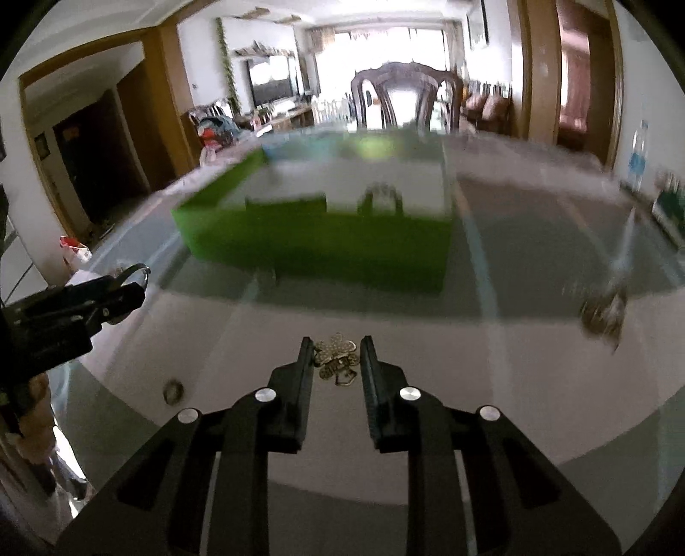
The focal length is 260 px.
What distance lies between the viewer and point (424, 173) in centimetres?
31.0

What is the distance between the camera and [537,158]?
44.0cm

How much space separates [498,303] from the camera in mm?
191

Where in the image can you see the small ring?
(174, 390)

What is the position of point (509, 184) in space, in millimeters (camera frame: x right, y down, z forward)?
(279, -153, 344)

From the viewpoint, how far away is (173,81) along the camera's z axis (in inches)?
78.04

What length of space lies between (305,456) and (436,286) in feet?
0.52

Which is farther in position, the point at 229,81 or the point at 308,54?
the point at 308,54

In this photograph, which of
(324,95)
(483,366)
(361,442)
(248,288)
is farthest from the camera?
(324,95)

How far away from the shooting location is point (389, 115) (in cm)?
90.2

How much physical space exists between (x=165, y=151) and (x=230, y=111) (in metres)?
1.13

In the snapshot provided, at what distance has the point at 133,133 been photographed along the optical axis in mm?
2507

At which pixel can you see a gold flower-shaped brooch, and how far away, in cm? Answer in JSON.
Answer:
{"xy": [336, 357], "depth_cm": 12.6}

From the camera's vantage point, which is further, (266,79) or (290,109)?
(290,109)

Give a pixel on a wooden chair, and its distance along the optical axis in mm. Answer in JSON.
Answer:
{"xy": [405, 74], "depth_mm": 770}

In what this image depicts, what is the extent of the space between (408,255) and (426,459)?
6.15 inches

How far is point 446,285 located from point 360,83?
39.85 inches

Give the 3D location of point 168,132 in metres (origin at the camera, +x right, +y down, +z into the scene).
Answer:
(-2.155, -1.843, 2.432)

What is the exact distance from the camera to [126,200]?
324.7 cm

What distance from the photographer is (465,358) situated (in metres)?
0.16
